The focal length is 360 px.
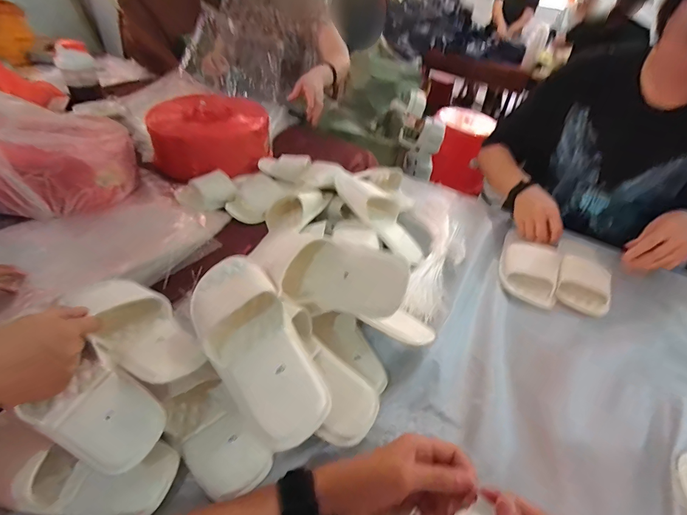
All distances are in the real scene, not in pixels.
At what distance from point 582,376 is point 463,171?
3.061ft

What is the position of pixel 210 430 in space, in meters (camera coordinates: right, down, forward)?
(-0.162, 0.210, 0.432)

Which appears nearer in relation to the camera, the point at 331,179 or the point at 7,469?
the point at 7,469

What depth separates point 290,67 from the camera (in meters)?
1.316

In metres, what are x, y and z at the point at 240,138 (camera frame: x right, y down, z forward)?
(-0.257, -0.296, 0.888)

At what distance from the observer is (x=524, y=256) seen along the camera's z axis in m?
0.694

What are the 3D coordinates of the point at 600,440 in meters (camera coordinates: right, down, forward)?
(0.342, 0.243, 0.473)

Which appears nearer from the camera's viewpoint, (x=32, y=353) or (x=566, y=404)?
(x=32, y=353)

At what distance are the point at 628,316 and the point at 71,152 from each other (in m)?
1.057

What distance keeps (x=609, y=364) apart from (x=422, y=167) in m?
0.871

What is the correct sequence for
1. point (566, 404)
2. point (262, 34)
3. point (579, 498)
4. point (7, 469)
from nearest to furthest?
point (7, 469) < point (579, 498) < point (566, 404) < point (262, 34)

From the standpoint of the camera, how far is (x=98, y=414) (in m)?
0.380

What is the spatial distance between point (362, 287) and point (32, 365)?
349 mm

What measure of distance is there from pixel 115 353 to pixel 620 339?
2.475 feet

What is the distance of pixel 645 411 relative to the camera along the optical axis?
0.506 meters

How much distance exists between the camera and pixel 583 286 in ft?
2.180

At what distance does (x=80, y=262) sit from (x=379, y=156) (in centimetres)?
91.2

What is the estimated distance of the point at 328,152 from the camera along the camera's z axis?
3.441ft

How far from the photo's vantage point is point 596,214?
883 mm

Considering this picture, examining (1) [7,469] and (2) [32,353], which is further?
(1) [7,469]

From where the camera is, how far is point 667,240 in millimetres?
614

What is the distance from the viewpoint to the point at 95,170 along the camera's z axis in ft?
2.247

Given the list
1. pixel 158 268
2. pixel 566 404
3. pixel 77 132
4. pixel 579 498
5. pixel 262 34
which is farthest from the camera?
pixel 262 34
